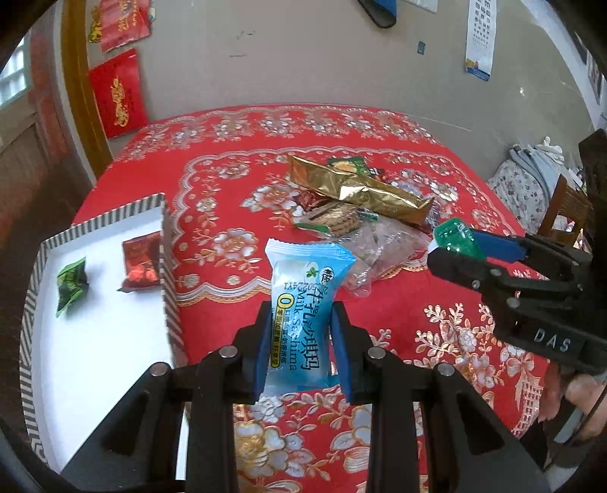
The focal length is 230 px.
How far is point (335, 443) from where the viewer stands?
0.426 ft

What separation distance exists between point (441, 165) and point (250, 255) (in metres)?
0.445

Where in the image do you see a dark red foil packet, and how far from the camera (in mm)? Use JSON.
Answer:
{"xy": [141, 266], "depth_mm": 185}

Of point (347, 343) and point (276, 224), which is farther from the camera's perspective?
point (276, 224)

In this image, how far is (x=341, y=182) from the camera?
25.0cm

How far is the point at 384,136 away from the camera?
0.469m

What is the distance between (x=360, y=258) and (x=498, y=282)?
131 mm

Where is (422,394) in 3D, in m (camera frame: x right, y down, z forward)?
(0.042, 0.050, 0.061)

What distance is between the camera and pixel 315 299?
106 mm

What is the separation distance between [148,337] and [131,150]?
1.493 ft

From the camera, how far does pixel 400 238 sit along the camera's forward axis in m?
0.221

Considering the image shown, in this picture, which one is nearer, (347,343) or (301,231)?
(347,343)

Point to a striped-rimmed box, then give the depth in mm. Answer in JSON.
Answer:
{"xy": [166, 273], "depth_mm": 180}

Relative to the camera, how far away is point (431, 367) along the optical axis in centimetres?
16.8

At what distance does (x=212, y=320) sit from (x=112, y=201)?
0.281 meters

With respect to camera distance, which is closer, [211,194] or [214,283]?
[214,283]

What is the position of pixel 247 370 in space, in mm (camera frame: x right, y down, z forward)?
(-18, 41, 71)

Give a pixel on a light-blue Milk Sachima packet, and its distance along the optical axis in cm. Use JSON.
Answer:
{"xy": [304, 308], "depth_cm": 10.4}

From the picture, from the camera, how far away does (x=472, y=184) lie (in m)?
0.386

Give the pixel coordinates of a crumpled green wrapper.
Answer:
(71, 280)

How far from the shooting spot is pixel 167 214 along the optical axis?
9.23 inches
